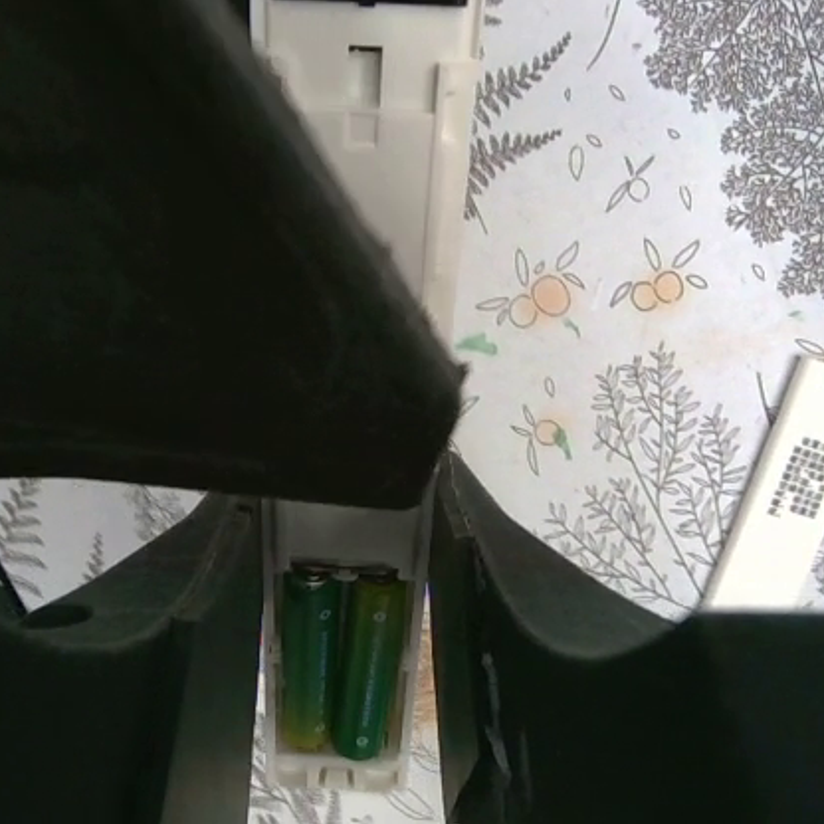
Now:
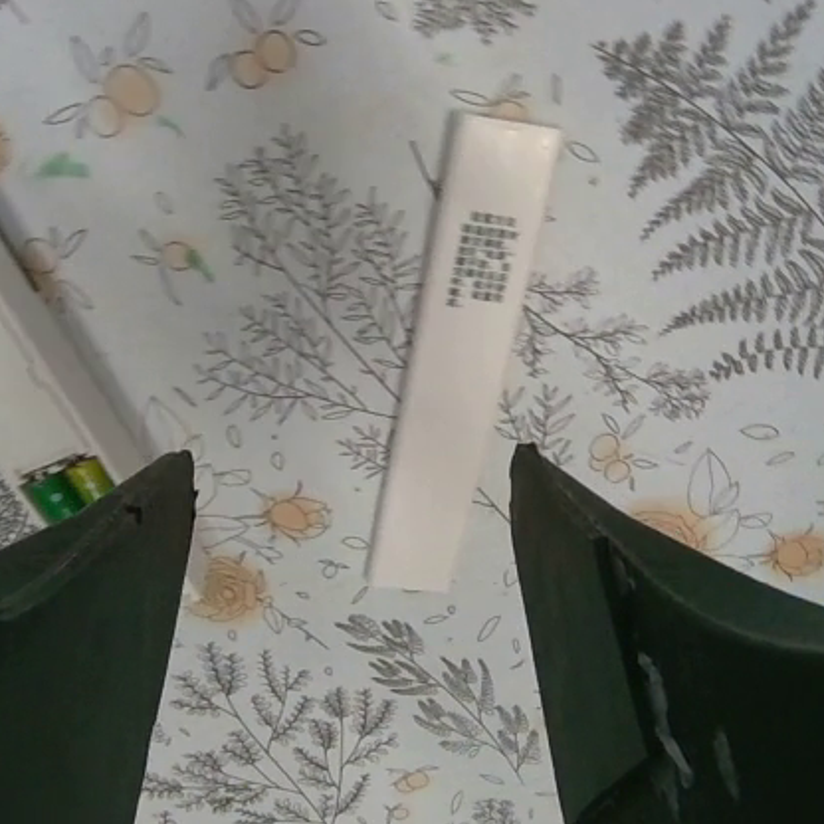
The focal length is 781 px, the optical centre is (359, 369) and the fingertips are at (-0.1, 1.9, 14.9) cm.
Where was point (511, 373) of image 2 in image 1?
[806, 586]
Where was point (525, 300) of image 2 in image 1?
out of view
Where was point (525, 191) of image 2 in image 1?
out of view
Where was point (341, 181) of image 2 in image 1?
[696, 394]
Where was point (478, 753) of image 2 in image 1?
out of view
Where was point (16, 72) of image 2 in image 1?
[468, 267]
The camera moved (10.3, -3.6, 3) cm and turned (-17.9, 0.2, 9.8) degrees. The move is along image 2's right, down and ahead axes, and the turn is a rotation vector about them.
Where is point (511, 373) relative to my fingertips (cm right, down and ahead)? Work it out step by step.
Same point in image 1: (806, 586)
Lens distortion: small
With the camera's turn undone = (806, 586) rotated by (17.9, -0.2, -9.8) degrees = (802, 261)
Shift in x = 802 - 511 = 291 px
Pixels from centre = 802 - 359 = 443 px
Depth = (focal length · move right - pixels from centre · move ahead) / shift = (781 · 10.3 - 443 · 3) / 291 = (8044.3 - 1329) / 291 = 6715.3 / 291 = 23.1 cm
Right of the camera = (x - centre x) · depth / focal length = (511 - 359) · 23.1 / 781 = 4.5 cm
Down from the camera = (y - centre y) · depth / focal length = (373 - 369) · 23.1 / 781 = 0.1 cm
Offset = (right, down, depth) - fingertips = (4.5, 0.1, 23.1) - (-0.1, 1.9, 14.9) = (4.6, -1.8, 8.2) cm
Would the fingertips close on that exact spot? no
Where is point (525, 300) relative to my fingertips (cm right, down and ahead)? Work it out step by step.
Same point in image 1: out of view, so can't triangulate
Depth by eye ≈ 22.0 cm
Right of the camera = (x - centre x) · depth / focal length = (525 - 359) · 22.0 / 781 = 4.7 cm
Down from the camera = (y - centre y) · depth / focal length = (300 - 369) · 22.0 / 781 = -1.9 cm
Offset = (right, down, depth) - fingertips = (4.7, -1.9, 22.0) - (-0.1, 1.9, 14.9) = (4.8, -3.8, 7.1) cm
Would the fingertips close on that exact spot? no
